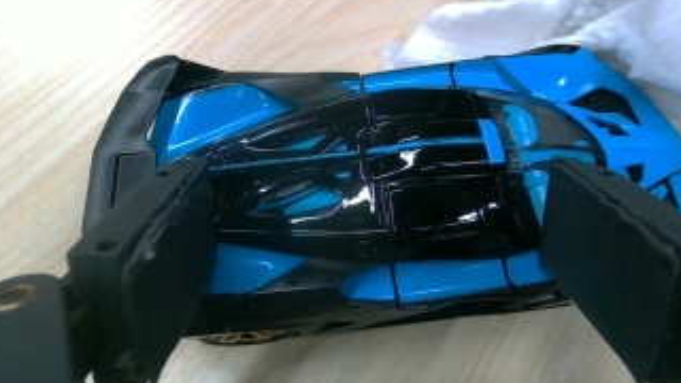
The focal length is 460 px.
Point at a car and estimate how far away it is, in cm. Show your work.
Pixel: (379, 169)
Edge pixels: (391, 71), (398, 324)
Size in pixels = √((398 − 391)² + (324 − 71)²) = 253 px
True size ≈ 5.9 cm
Depth = focal length × true size / size in pixels = 460 × 5.9 / 253 = 10.7 cm
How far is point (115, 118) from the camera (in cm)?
10.3
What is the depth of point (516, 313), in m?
0.12
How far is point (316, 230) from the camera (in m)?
0.10
